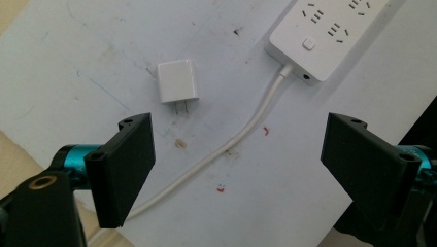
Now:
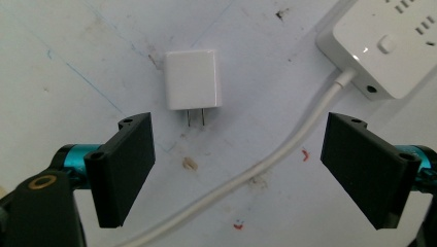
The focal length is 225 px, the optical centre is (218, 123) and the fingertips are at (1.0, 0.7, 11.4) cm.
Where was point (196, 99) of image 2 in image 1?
[180, 94]
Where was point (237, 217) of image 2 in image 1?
[219, 182]
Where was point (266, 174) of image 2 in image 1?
[238, 147]
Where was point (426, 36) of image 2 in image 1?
[335, 36]
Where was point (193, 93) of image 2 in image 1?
[177, 90]
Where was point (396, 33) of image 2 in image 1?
[314, 36]
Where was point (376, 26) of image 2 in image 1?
[299, 33]
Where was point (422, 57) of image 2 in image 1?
[335, 50]
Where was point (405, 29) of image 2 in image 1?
[320, 33]
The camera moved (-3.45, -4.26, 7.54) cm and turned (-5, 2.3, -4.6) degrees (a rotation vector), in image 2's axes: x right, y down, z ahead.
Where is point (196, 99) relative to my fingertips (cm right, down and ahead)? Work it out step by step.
Same point in image 1: (180, 94)
Lens distortion: small
Corrected for the turn = (180, 94) rotated by (5, -2.3, 4.6) degrees = (173, 70)
Shift in y = 70 - 99 = -29 px
Pixels from centre = 70 - 123 = -53 px
Depth = (focal length × move down - pixels from centre × move ahead) / shift = (225 × (-4.26) - (-53) × 7.54) / (-29) = (-958.5 - (-399.62)) / (-29) = -558.88 / (-29) = 19.3 cm
Right of the camera = (x - centre x) × depth / focal length = (196 - 218) × 19.3 / 225 = -1.9 cm
Down from the camera = (y - centre y) × depth / focal length = (99 - 123) × 19.3 / 225 = -2.1 cm
Offset = (right, down, depth) - fingertips = (-1.9, -2.1, 19.3) - (1.0, 0.7, 11.4) = (-2.9, -2.8, 7.9) cm
Between the fingers? no
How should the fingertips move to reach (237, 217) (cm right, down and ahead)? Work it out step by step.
Same point in image 1: (219, 182)
Lens distortion: small
Corrected for the turn = (219, 182) rotated by (5, -2.3, 4.6) degrees = (206, 161)
Shift in y = 161 - 217 = -56 px
Pixels from centre = 161 - 123 = 38 px
Depth = (focal length × move down - pixels from centre × move ahead) / shift = (225 × (-4.26) - 38 × 7.54) / (-56) = (-958.5 - 286.52) / (-56) = -1245.02 / (-56) = 22.2 cm
Right of the camera = (x - centre x) × depth / focal length = (237 - 218) × 22.2 / 225 = 1.9 cm
Down from the camera = (y - centre y) × depth / focal length = (217 - 123) × 22.2 / 225 = 9.3 cm
Offset = (right, down, depth) - fingertips = (1.9, 9.3, 22.2) - (1.0, 0.7, 11.4) = (0.9, 8.6, 10.8) cm
Between the fingers? no
